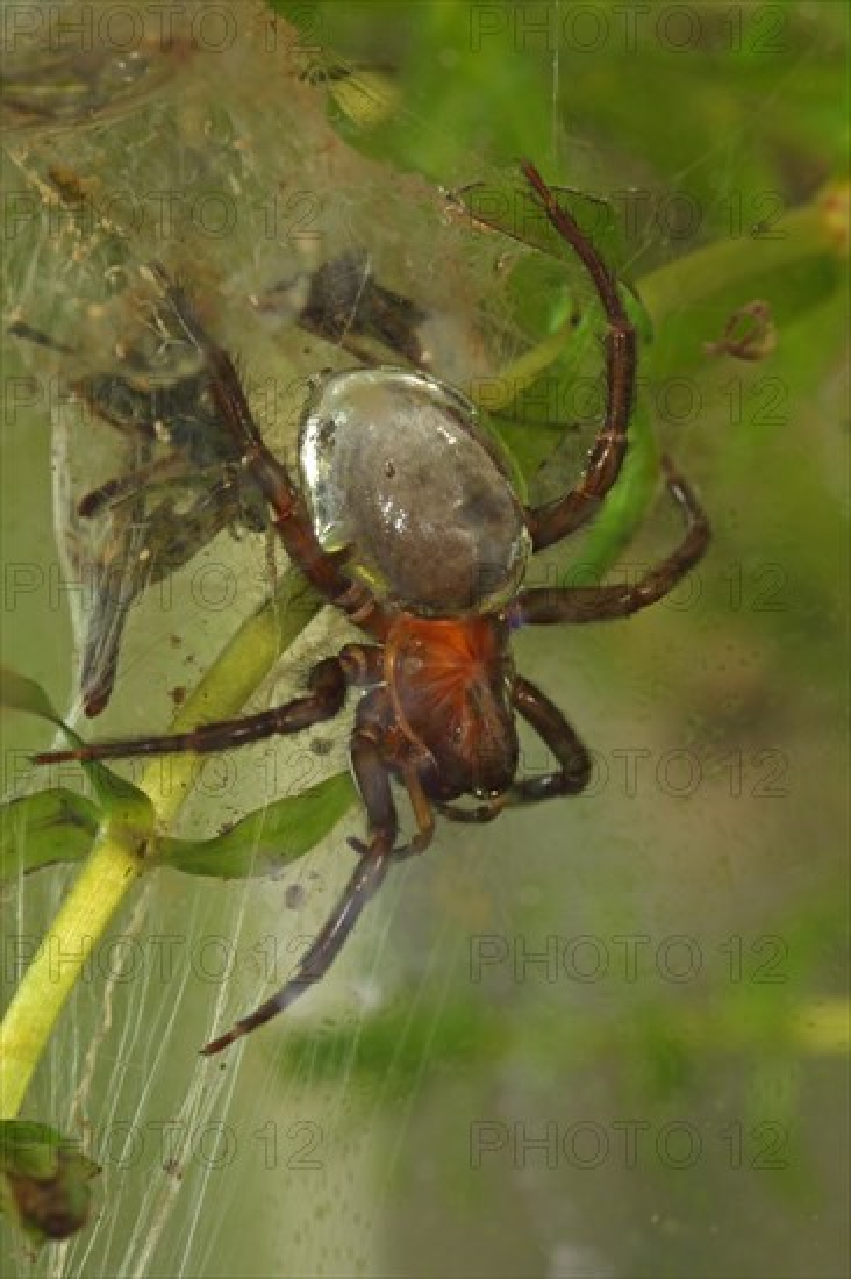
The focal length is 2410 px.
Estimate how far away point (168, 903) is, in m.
0.07
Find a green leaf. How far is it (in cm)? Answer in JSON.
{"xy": [263, 836], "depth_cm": 6.1}
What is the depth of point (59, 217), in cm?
6.4
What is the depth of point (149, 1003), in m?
0.07
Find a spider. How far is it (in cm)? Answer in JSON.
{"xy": [422, 594], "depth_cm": 6.7}
